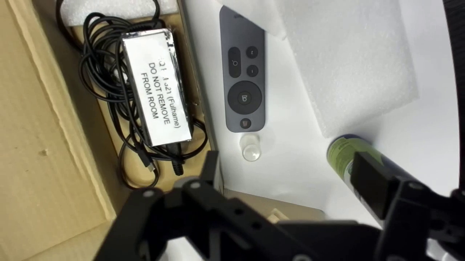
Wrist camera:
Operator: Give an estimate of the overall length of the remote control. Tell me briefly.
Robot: It's 12.6 cm long.
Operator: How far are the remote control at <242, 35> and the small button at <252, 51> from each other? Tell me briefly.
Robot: Roughly 1.9 cm.
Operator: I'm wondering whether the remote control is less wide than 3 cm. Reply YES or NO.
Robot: NO
